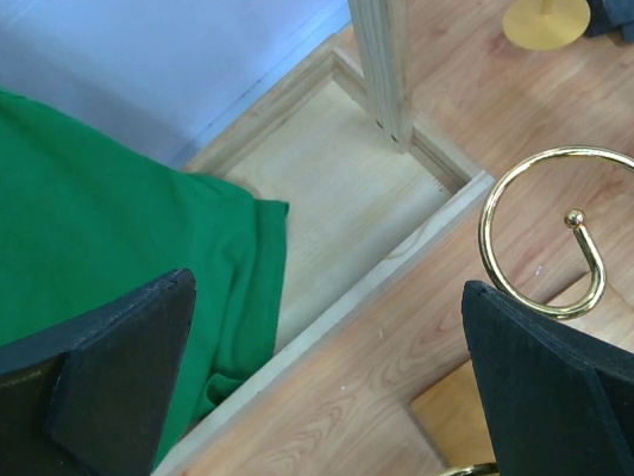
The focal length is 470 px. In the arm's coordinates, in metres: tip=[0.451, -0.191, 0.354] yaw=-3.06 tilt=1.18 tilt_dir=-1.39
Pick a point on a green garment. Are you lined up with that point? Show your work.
Green garment: pixel (60, 220)
Spot straight below the gripper: (405, 344)
Offset right in the image: about -0.221 m
Offset up in the image: about 0.069 m
Image right, in the arm's axes = (cos(yaw), sin(yaw)) = (cos(-3.06), sin(-3.06)) = (-0.997, -0.082)
Image up, in the arm's axes = (-sin(yaw), cos(yaw)) = (0.082, -0.997)
Move = offset right * image right + offset up * image up = -0.221 * (-0.997, -0.082) + 0.069 * (0.082, -0.997) = (0.226, -0.051) m
Target = tip + move = (0.451, -0.191) + (0.226, -0.051) = (0.677, -0.242) m
Length of the move = sqrt(0.226^2 + (-0.051)^2) = 0.232 m
Lined up (within 0.02 m)? 0.232 >= 0.02, so no
